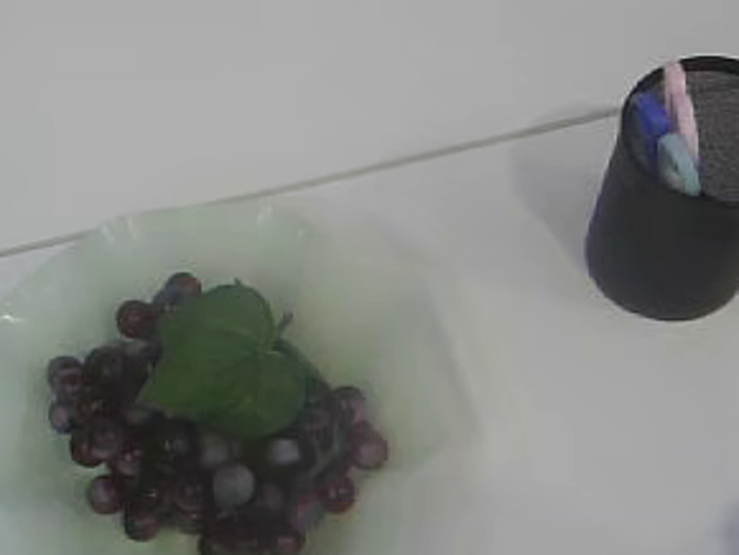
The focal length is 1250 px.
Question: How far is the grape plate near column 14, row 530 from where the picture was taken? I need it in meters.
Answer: 0.575 meters

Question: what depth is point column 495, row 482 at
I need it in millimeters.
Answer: 600 millimeters

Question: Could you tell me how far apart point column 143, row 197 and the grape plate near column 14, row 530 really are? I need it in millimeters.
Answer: 202 millimeters

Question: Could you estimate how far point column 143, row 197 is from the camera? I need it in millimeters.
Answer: 684 millimeters

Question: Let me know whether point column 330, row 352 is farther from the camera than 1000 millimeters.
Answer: no

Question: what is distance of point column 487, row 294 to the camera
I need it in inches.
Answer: 25.8 inches

